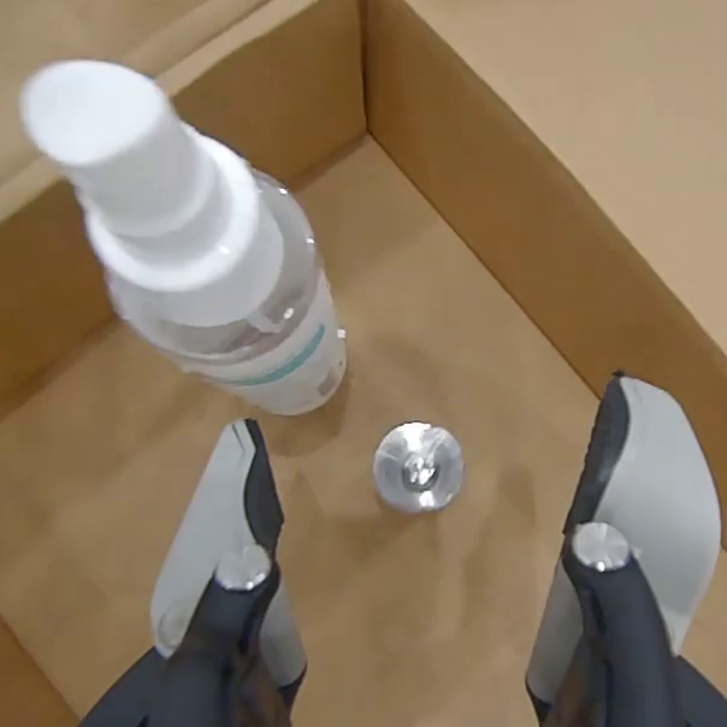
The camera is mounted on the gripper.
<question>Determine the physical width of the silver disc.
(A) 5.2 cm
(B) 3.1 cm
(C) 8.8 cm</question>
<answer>B</answer>
